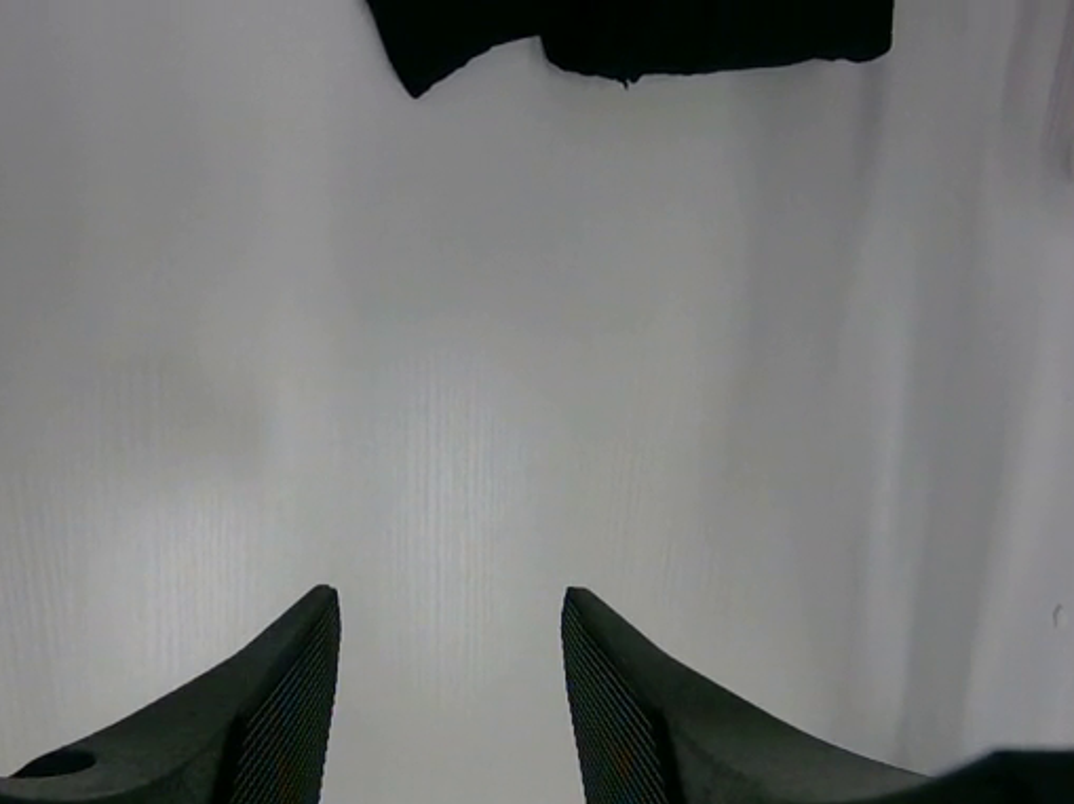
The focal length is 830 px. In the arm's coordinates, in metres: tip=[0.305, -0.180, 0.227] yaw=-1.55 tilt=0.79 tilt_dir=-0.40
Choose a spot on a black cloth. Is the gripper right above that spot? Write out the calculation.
Black cloth: pixel (621, 41)
Going straight down, the gripper lands at: (254, 475)
Gap right in the picture: about 0.159 m
Gap up in the picture: about 0.184 m
Picture right, in the arm's axes = (cos(yaw), sin(yaw)) = (cos(-1.55), sin(-1.55)) = (0.021, -1.000)
Picture up, in the arm's axes = (-sin(yaw), cos(yaw)) = (1.000, 0.021)
Move = gap right * picture right + gap up * picture up = 0.159 * (0.021, -1.000) + 0.184 * (1.000, 0.021) = (0.187, -0.155) m
Target = tip + move = (0.305, -0.180) + (0.187, -0.155) = (0.492, -0.335) m
Length of the move = sqrt(0.187^2 + (-0.155)^2) = 0.243 m
Lined up (within 0.02 m)? 0.243 >= 0.02, so no
